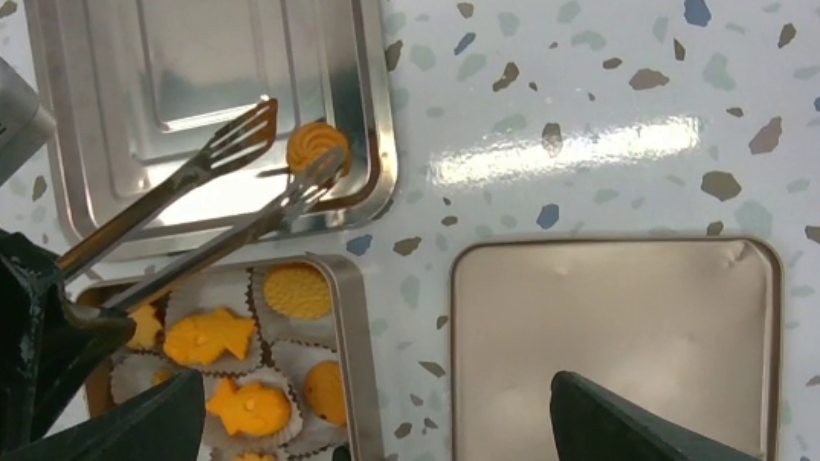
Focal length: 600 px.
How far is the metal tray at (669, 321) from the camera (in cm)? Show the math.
Actual size ≈ 18.9 cm
Edges: (452, 390), (777, 384)
Size in pixels = √((777 - 452)² + (390 - 384)²) = 325 px
Depth = focal length · actual size / size in pixels = 600 · 18.9 / 325 = 34.9 cm
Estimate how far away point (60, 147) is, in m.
0.44
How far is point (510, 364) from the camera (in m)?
0.38
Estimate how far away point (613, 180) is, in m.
0.35
